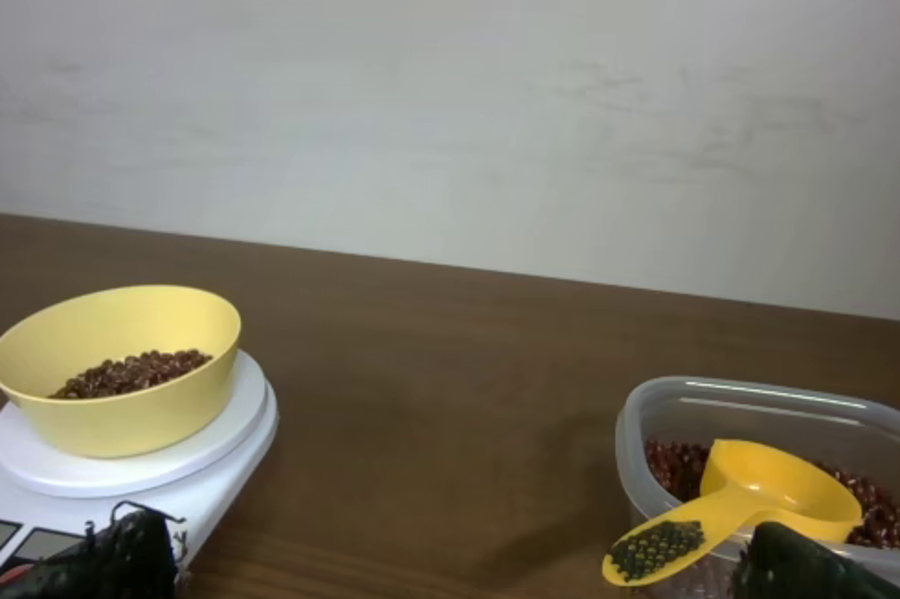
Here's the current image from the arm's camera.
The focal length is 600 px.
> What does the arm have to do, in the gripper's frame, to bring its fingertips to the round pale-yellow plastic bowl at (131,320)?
20.7 cm left, 7.5 cm down, 26.2 cm forward
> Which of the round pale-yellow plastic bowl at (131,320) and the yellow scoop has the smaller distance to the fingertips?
the yellow scoop
